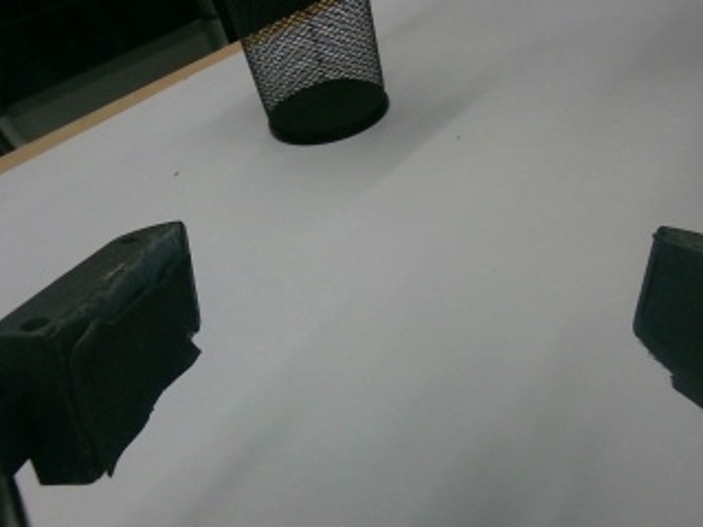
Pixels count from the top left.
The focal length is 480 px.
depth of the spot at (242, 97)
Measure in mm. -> around 388 millimetres
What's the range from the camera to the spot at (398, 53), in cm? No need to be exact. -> around 39 centimetres
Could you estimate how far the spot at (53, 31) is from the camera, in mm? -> around 1473 millimetres
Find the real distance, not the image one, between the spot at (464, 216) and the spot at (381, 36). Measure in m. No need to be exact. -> around 0.29 metres
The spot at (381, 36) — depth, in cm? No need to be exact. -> around 43 centimetres
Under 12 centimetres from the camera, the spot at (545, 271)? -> no
